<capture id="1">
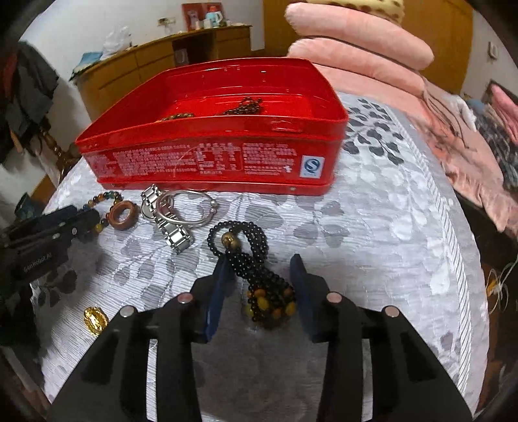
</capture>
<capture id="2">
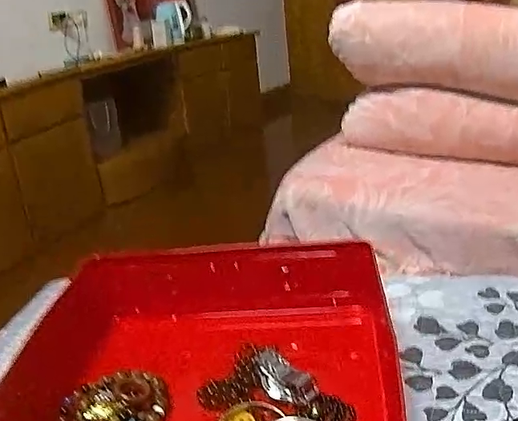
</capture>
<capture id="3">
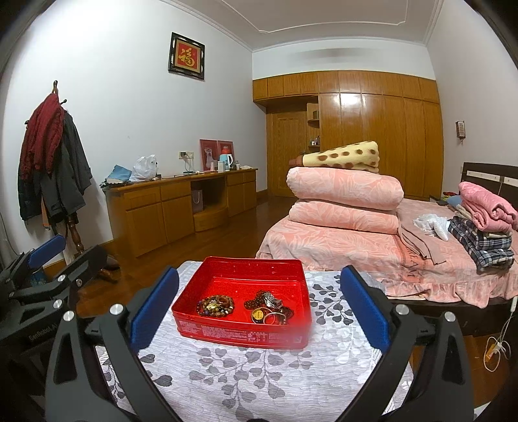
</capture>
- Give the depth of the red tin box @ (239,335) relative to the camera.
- 29.2 cm
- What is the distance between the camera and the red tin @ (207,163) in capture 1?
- 13.9 cm
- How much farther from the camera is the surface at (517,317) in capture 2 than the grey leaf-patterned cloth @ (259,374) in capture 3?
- 13.0 cm
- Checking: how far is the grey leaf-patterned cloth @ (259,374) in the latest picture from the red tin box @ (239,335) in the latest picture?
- 7.8 cm
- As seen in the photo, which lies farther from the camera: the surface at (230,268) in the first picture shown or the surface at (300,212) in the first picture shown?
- the surface at (300,212) in the first picture shown
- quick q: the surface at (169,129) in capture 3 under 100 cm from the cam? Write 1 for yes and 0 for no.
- 0
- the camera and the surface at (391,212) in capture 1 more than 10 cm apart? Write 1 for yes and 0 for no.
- 1
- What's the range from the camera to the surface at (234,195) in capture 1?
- 16.2 cm
